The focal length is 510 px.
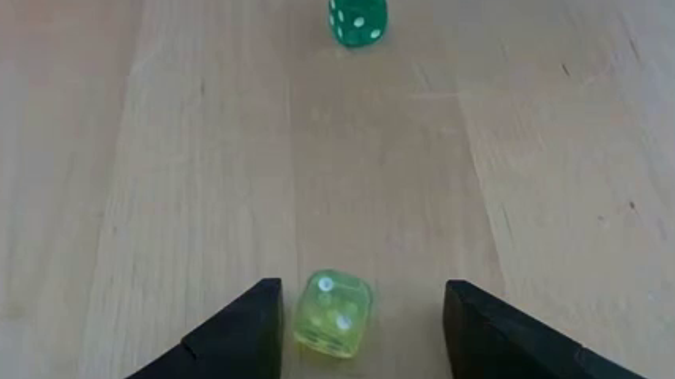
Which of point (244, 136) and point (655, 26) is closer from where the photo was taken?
point (244, 136)

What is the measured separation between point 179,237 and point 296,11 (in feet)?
0.287

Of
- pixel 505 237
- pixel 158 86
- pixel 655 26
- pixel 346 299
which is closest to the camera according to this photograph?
pixel 346 299

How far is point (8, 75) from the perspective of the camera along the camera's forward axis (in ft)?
0.482

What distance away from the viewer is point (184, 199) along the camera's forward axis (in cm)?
12.8

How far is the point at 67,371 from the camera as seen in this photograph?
10.3 cm

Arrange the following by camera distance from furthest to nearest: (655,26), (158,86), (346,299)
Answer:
(655,26) > (158,86) > (346,299)

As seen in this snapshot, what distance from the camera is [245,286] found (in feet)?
0.381

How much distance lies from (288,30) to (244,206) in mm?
65

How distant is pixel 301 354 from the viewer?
10.8 centimetres

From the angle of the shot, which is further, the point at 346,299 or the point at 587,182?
the point at 587,182

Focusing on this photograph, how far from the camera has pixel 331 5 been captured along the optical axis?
0.158 metres

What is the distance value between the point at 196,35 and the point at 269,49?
0.078 ft

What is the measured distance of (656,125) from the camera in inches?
5.91

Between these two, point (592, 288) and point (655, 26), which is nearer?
point (592, 288)

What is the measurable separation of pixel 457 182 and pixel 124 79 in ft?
0.327

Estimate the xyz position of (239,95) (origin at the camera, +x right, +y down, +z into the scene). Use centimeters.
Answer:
(-2.8, -2.7, 14.8)

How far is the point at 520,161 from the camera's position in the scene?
14.0 cm

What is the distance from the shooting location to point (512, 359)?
2.97 inches

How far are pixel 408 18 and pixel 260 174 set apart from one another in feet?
0.250

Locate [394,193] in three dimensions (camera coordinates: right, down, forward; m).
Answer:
(0.014, 0.001, 0.132)

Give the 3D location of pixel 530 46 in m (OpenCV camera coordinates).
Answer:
(0.060, -0.045, 0.165)

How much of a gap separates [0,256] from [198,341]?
0.074 metres
